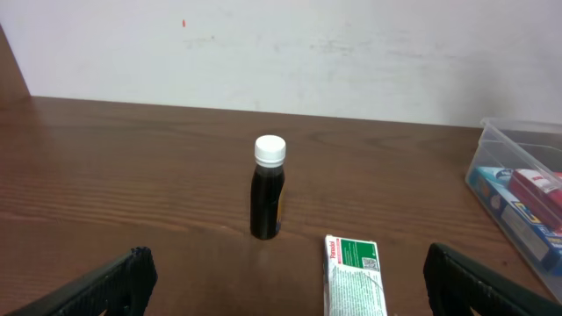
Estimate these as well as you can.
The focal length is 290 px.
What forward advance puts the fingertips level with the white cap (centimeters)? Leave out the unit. 17.9
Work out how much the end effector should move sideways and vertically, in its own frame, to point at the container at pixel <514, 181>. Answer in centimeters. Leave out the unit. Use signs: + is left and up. -28.1, -10.4
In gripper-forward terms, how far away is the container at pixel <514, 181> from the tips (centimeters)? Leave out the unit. 22.6
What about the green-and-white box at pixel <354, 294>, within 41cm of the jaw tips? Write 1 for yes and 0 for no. 1
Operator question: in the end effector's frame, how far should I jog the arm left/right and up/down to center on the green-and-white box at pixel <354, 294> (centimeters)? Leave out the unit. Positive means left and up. -5.9, -13.0
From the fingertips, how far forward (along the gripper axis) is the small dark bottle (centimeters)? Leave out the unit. 17.1
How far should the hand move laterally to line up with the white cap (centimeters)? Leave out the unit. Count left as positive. +1.2
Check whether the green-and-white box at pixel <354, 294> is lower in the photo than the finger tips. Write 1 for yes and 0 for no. 1
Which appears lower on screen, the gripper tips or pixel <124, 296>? pixel <124, 296>
